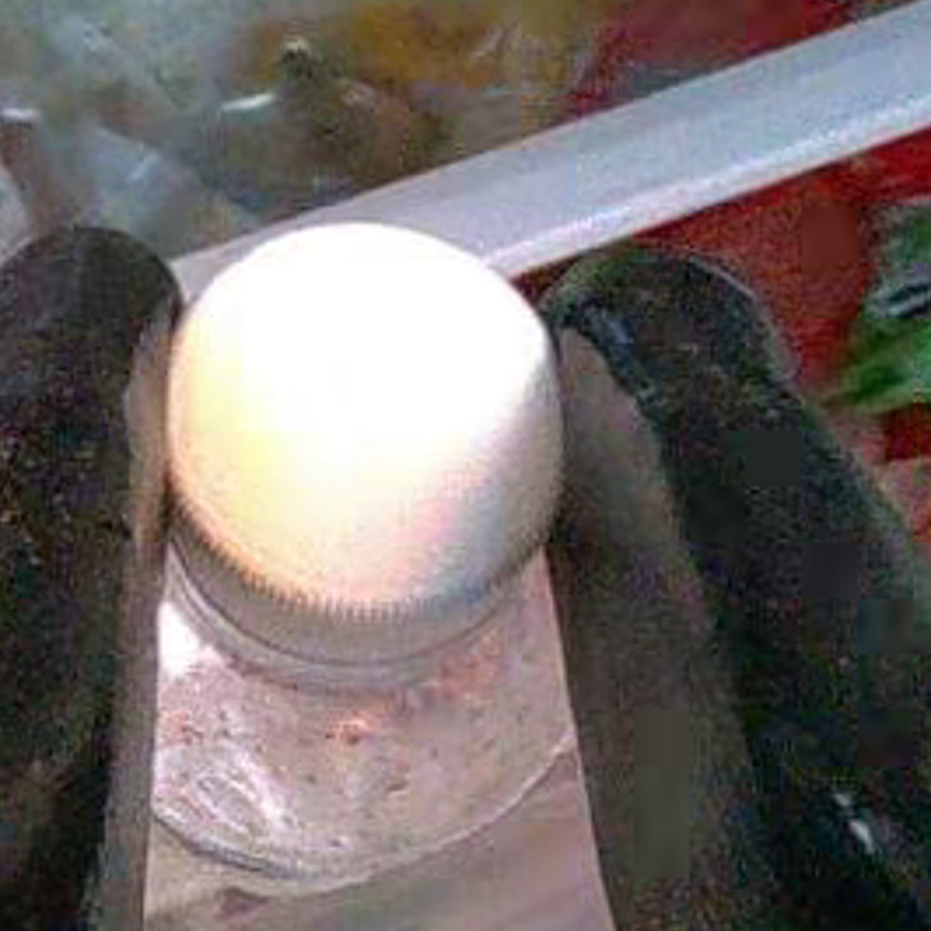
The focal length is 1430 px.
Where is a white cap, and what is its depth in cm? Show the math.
Location: (362, 421)
Endpoints: (364, 225), (364, 659)
Size in the image = 659 − 225 = 434 px
Physical size ≈ 2.9 cm
Depth = focal length × physical size ÷ size in the image = 1430 × 2.9 ÷ 434 = 9.6 cm
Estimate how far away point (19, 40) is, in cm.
29.3
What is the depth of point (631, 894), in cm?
7.8
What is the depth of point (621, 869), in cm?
8.0
